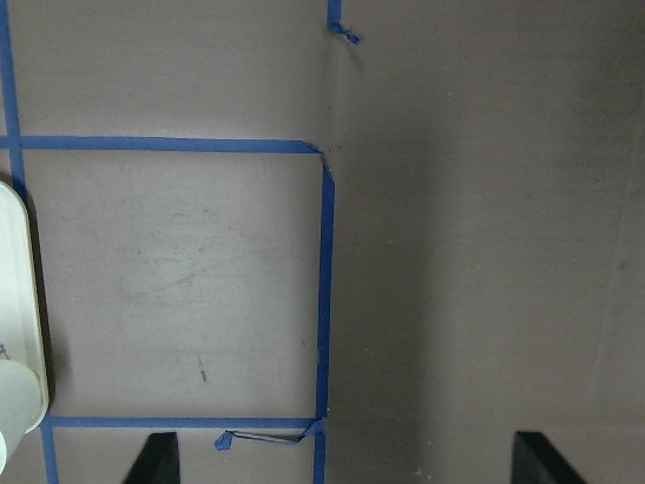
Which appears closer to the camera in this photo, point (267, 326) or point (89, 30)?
point (89, 30)

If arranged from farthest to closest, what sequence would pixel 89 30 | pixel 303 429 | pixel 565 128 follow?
pixel 303 429, pixel 565 128, pixel 89 30

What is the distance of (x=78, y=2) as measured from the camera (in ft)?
1.269

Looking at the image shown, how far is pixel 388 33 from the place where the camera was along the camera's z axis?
15.85 inches

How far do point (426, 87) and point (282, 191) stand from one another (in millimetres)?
134

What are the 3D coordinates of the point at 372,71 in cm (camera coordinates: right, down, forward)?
(3.7, -12.7, 40.9)

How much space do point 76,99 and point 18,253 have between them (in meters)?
0.131

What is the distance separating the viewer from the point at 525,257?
0.451 m

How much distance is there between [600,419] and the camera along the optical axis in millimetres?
492

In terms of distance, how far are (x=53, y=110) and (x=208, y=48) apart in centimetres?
12.5

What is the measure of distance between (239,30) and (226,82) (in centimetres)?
3.8

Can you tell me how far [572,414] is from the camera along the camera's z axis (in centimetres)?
49.0

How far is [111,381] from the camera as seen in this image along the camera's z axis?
1.515ft

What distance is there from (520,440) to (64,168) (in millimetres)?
385

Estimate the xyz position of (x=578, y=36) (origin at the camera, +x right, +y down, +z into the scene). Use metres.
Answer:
(0.189, -0.152, 0.410)

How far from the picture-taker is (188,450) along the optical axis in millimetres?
481

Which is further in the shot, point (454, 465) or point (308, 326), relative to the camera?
point (454, 465)

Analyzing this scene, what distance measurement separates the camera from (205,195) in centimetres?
42.5

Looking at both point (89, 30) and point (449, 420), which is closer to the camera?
point (89, 30)

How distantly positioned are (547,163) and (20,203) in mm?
408

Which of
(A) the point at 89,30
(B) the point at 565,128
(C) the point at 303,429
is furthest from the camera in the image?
(C) the point at 303,429

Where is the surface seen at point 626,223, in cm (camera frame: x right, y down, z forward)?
(24.6, -1.5, 44.8)

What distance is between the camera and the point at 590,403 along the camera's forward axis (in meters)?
0.488
